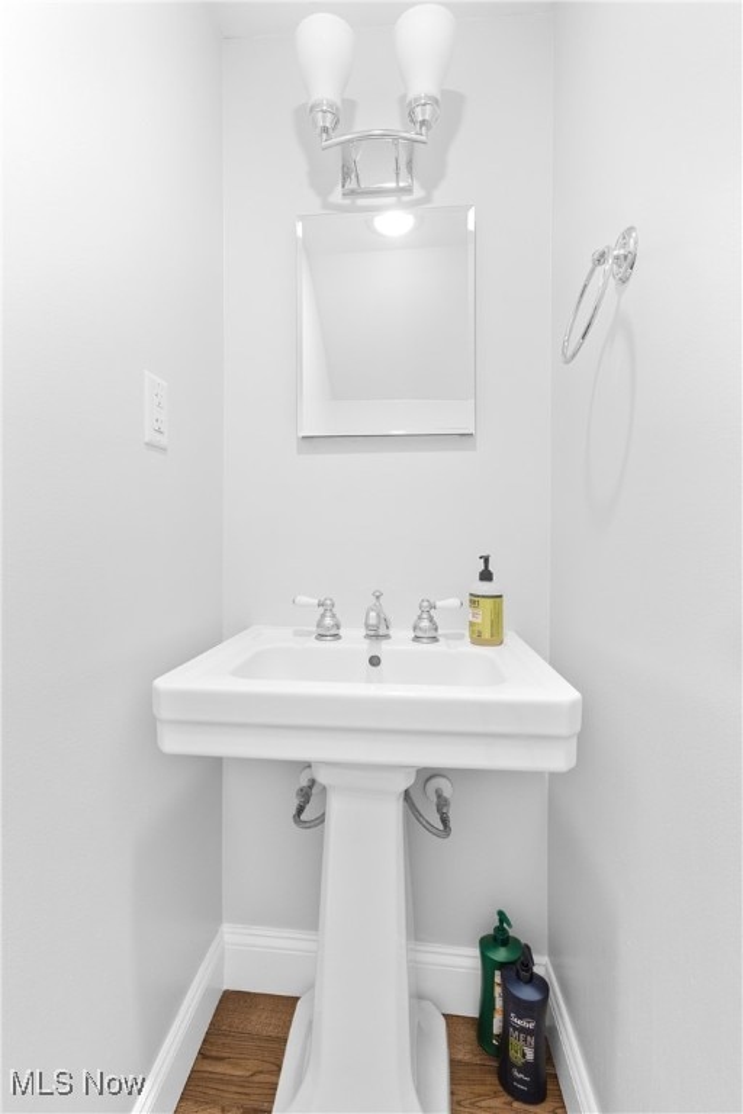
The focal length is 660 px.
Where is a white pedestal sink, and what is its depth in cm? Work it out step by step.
Pixel: (367, 818)
Edge pixels: (359, 631), (363, 1110)
Span in the image = √((363 − 359)² + (1110 − 631)²) = 479 px
Physical span ≈ 67.9 cm
Depth = focal length × physical span ÷ span in the image = 660 × 67.9 ÷ 479 = 93.6 cm
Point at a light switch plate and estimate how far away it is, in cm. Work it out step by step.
Pixel: (156, 411)
Edge pixels: (150, 372), (157, 447)
Span in the image = √((157 − 150)² + (447 − 372)²) = 75 px
Physical span ≈ 11.4 cm
Depth = focal length × physical span ÷ span in the image = 660 × 11.4 ÷ 75 = 100.3 cm
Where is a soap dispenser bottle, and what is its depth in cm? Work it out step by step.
Pixel: (524, 1032)
Edge pixels: (524, 945), (524, 1101)
Span in the image = 1101 − 945 = 156 px
Physical span ≈ 24.8 cm
Depth = focal length × physical span ÷ span in the image = 660 × 24.8 ÷ 156 = 104.9 cm
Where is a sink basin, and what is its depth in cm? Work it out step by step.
Pixel: (372, 702)
Edge pixels: (154, 694), (578, 711)
Span in the image = √((578 − 154)² + (711 − 694)²) = 424 px
Physical span ≈ 54.3 cm
Depth = focal length × physical span ÷ span in the image = 660 × 54.3 ÷ 424 = 84.5 cm
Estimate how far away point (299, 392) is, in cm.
124.6
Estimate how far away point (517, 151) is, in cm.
120.5
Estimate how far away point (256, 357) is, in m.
1.28
